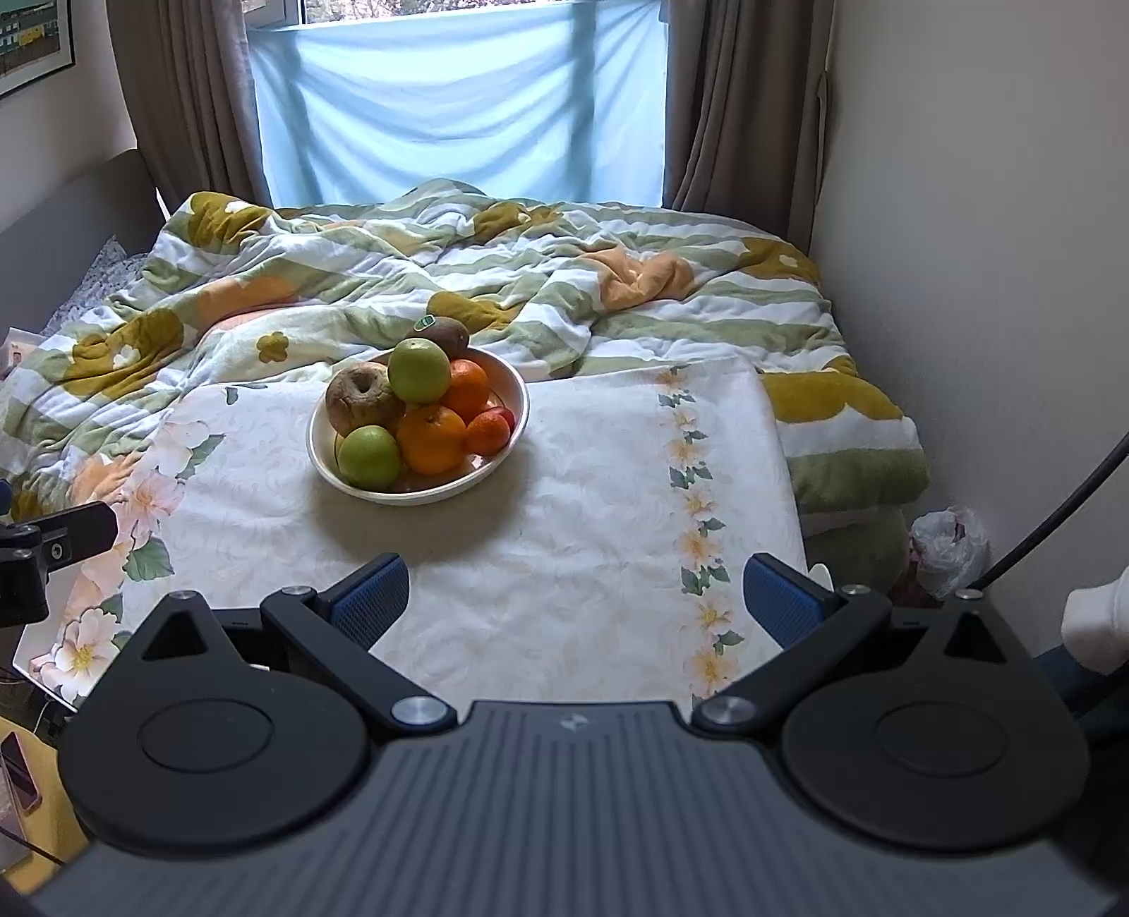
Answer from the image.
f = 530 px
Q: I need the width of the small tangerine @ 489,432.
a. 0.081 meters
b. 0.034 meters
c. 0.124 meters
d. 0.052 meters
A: b
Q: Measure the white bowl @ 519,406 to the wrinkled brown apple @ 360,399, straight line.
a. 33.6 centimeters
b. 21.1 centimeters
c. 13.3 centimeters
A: c
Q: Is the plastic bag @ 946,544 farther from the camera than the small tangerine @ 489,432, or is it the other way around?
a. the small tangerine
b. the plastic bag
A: b
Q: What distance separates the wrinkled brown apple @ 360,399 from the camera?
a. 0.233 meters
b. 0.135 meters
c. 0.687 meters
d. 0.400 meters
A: d
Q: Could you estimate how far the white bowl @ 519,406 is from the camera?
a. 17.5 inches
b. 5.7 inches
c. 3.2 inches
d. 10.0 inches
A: a
